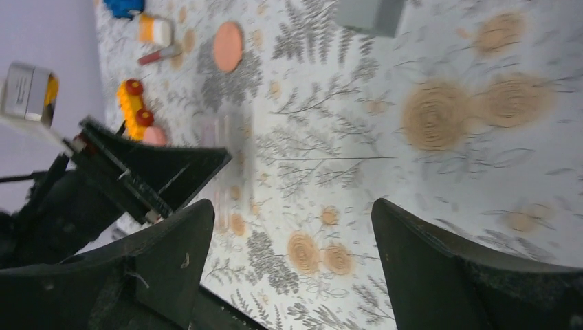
**Question:** How far is the spot at pixel (236, 251) located from the spot at pixel (75, 97) in centimeters?
**Answer:** 60.0 centimeters

**Question:** How far is the spot at pixel (75, 97) from me, looking through this camera in centimeters?
**Answer:** 68.3 centimeters

**Question:** Is the separation between the spot at pixel (160, 16) and the camera under 22 centimeters?
**Answer:** no

**Question:** Estimate how far from the lens the spot at pixel (82, 174) is. (Unit: centimeters)
**Answer:** 24.2 centimeters

